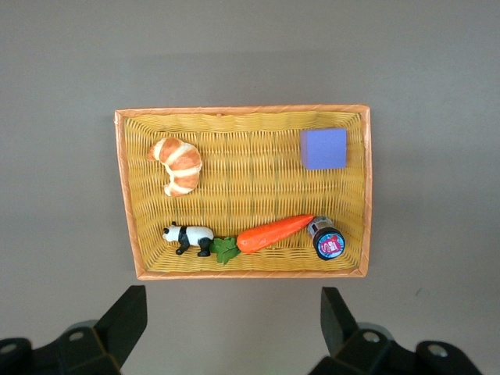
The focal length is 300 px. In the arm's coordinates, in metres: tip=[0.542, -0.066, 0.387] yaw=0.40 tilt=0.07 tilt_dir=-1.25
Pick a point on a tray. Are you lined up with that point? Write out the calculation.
Tray: at (255, 183)
Going straight down, the gripper lands at: (248, 191)
Error right in the picture ≈ 0.015 m
Error up in the picture ≈ 0.014 m
Picture right, in the arm's axes = (cos(yaw), sin(yaw)) = (cos(0.40), sin(0.40)) = (0.921, 0.389)
Picture up, in the arm's axes = (-sin(yaw), cos(yaw)) = (-0.389, 0.921)
Move = error right × picture right + error up × picture up = 0.015 × (0.921, 0.389) + 0.014 × (-0.389, 0.921) = (0.008, 0.019) m
Target = tip + move = (0.542, -0.066) + (0.008, 0.019) = (0.550, -0.047) m
Length of the move = √(0.008² + 0.019²) = 0.021 m
Lined up (within 0.02 m)? 0.021 ≥ 0.02, so no
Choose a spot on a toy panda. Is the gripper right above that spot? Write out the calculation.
Toy panda: at (190, 236)
Going straight down, the gripper lands at: (248, 191)
Error right in the picture ≈ -0.102 m
Error up in the picture ≈ -0.073 m
Picture right, in the arm's axes = (cos(yaw), sin(yaw)) = (cos(0.40), sin(0.40)) = (0.921, 0.389)
Picture up, in the arm's axes = (-sin(yaw), cos(yaw)) = (-0.389, 0.921)
Move = error right × picture right + error up × picture up = -0.102 × (0.921, 0.389) + (-0.073) × (-0.389, 0.921) = (-0.066, -0.107) m
Target = tip + move = (0.542, -0.066) + (-0.066, -0.107) = (0.476, -0.173) m
Length of the move = √((-0.066)² + (-0.107)²) = 0.126 m
Lined up (within 0.02 m)? 0.126 ≥ 0.02, so no
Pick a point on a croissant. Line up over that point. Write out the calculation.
Croissant: at (180, 156)
Going straight down, the gripper lands at: (248, 191)
Error right in the picture ≈ -0.106 m
Error up in the picture ≈ 0.067 m
Picture right, in the arm's axes = (cos(yaw), sin(yaw)) = (cos(0.40), sin(0.40)) = (0.921, 0.389)
Picture up, in the arm's axes = (-sin(yaw), cos(yaw)) = (-0.389, 0.921)
Move = error right × picture right + error up × picture up = -0.106 × (0.921, 0.389) + 0.067 × (-0.389, 0.921) = (-0.124, 0.020) m
Target = tip + move = (0.542, -0.066) + (-0.124, 0.020) = (0.418, -0.046) m
Length of the move = √((-0.124)² + 0.020²) = 0.126 m
Lined up before moving (within 0.02 m)? 0.126 ≥ 0.02, so no
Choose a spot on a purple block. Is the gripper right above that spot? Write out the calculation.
Purple block: at (323, 146)
Going straight down, the gripper lands at: (248, 191)
Error right in the picture ≈ 0.120 m
Error up in the picture ≈ 0.079 m
Picture right, in the arm's axes = (cos(yaw), sin(yaw)) = (cos(0.40), sin(0.40)) = (0.921, 0.389)
Picture up, in the arm's axes = (-sin(yaw), cos(yaw)) = (-0.389, 0.921)
Move = error right × picture right + error up × picture up = 0.120 × (0.921, 0.389) + 0.079 × (-0.389, 0.921) = (0.080, 0.119) m
Target = tip + move = (0.542, -0.066) + (0.080, 0.119) = (0.622, 0.053) m
Length of the move = √(0.080² + 0.119²) = 0.143 m
Lined up (within 0.02 m)? 0.143 ≥ 0.02, so no
